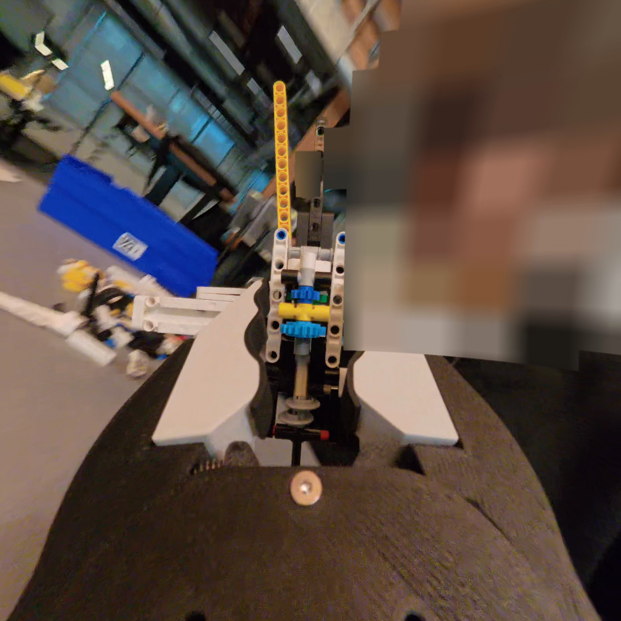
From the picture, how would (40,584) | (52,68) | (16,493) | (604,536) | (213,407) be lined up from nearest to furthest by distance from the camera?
1. (40,584)
2. (213,407)
3. (16,493)
4. (604,536)
5. (52,68)

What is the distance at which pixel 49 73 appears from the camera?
9.211 feet

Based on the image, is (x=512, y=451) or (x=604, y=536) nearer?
(x=512, y=451)

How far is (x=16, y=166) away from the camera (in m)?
2.790

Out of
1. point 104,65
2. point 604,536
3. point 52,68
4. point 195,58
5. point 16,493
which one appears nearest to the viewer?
point 16,493

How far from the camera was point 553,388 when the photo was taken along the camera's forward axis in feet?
0.870

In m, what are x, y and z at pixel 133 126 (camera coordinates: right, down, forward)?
(-1.030, -1.066, 1.513)

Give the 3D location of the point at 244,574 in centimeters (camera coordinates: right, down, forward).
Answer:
(-1.0, 4.1, 4.0)

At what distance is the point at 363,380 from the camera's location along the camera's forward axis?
78 mm

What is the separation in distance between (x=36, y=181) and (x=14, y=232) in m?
0.357

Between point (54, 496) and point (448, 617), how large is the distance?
0.582 ft

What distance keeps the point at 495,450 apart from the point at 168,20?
5.931m

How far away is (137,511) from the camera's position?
5.0 cm

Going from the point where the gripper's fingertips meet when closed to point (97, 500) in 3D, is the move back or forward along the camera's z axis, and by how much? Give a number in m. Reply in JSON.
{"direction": "back", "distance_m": 0.101}

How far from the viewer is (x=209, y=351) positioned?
8.7 centimetres

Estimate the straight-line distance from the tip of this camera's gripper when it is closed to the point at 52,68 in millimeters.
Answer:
4463

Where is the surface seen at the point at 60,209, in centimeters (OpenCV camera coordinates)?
(-41.4, -16.8, 43.2)

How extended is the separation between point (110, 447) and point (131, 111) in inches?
74.42

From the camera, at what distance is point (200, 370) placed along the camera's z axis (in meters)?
0.080

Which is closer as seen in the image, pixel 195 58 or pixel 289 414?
pixel 289 414

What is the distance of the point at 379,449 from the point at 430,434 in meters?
0.014

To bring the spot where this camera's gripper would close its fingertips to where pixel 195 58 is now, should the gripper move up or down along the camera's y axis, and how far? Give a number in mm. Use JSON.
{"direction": "up", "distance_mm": 3928}

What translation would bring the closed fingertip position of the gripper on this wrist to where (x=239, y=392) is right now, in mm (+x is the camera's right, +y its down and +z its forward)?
(-20, 37, -79)

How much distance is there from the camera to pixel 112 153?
458.1 centimetres

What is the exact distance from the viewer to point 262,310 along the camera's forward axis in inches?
4.33

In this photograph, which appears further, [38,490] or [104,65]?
[104,65]

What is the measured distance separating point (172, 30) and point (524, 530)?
5976mm
